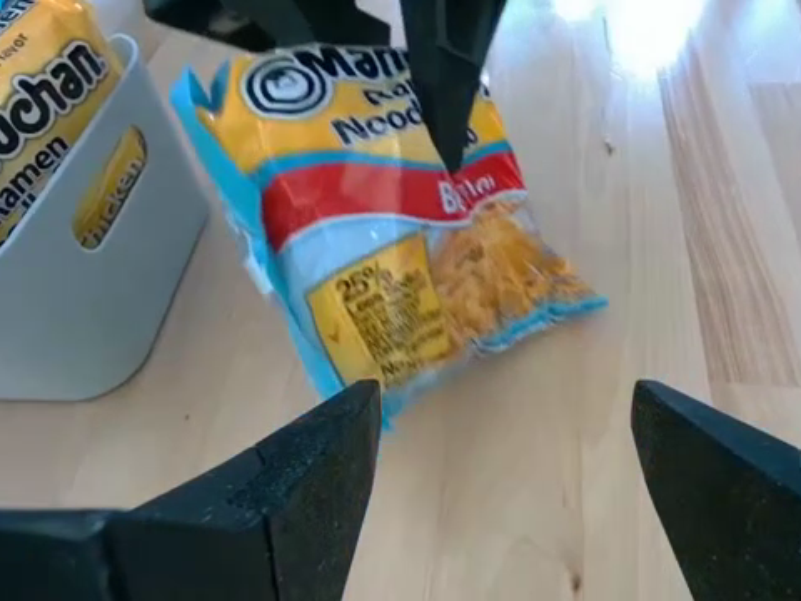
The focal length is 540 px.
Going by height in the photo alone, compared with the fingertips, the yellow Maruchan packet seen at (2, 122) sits higher.
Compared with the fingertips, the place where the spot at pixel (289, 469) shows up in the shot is lower.
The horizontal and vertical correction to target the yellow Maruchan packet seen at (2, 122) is 0.149 meters to the left and 0.052 meters up.
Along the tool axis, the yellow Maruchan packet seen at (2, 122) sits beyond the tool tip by 0.076 meters.
